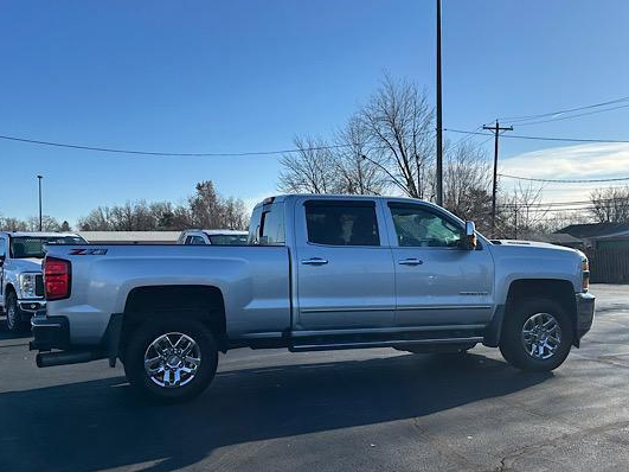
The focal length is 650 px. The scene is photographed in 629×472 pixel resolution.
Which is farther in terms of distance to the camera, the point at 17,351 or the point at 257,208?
the point at 17,351

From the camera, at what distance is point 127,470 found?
4925mm

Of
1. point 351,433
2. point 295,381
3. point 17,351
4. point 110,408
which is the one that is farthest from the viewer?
point 17,351

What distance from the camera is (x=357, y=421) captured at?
6172mm

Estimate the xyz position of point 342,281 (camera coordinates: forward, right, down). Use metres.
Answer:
(7.36, 0.32, 0.52)

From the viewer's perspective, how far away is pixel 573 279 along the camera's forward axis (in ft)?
27.2

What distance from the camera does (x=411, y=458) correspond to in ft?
16.6

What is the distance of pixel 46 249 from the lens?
667 centimetres

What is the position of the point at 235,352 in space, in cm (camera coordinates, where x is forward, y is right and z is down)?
(1093, -133, 196)

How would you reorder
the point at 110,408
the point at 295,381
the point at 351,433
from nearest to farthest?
1. the point at 351,433
2. the point at 110,408
3. the point at 295,381

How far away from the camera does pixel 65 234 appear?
1555cm

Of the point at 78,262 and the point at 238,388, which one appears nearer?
the point at 78,262

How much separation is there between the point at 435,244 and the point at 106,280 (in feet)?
12.6

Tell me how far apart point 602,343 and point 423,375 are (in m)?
4.33

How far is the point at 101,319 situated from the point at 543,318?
5360 millimetres

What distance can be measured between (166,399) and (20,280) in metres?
6.74

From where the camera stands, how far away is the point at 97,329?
21.6 feet

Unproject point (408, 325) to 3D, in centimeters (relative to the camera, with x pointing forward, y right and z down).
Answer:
(767, 111, 106)

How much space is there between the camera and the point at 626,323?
1405cm

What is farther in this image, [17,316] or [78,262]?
[17,316]

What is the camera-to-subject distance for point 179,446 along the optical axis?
216 inches

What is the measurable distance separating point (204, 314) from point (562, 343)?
4.55m

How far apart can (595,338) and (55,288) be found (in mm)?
9175
